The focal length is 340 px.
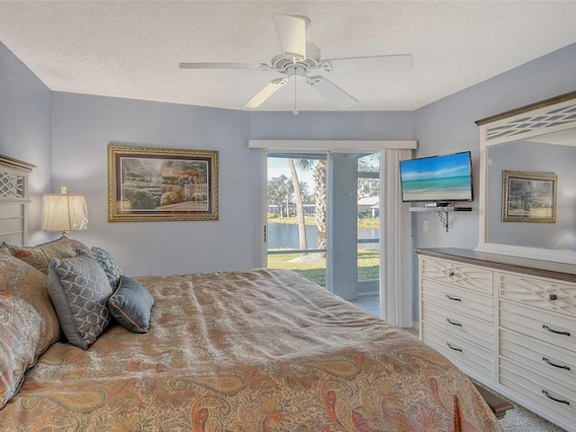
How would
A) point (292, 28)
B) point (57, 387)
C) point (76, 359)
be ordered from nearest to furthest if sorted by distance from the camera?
point (57, 387) → point (76, 359) → point (292, 28)

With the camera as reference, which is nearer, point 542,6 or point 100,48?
point 542,6

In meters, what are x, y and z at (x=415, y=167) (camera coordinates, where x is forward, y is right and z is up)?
(3.70, 1.38, 0.52)

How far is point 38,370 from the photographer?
1164mm

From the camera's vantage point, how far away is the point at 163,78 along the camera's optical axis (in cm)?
299

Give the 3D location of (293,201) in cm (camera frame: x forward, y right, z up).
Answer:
(412, 7, 18)

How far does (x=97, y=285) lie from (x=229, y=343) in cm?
68

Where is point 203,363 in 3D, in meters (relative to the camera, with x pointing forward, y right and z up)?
(1.23, -0.31, -0.53)

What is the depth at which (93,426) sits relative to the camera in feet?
3.21

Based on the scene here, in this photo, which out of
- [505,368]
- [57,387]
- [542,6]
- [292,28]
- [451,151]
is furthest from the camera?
[451,151]

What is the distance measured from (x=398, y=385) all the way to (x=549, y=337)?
1.54m

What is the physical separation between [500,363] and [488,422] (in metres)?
1.43

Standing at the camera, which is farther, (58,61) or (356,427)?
(58,61)

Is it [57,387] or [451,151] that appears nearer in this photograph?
[57,387]

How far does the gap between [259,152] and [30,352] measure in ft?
10.2

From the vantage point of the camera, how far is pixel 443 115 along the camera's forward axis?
11.9 ft

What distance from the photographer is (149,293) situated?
211 centimetres

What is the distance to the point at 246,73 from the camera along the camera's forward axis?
2.88 metres

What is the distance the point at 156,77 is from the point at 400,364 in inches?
114

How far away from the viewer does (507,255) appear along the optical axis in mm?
2812

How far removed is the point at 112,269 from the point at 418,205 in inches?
126

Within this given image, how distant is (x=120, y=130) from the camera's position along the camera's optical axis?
11.6ft

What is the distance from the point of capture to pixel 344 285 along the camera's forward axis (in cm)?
425
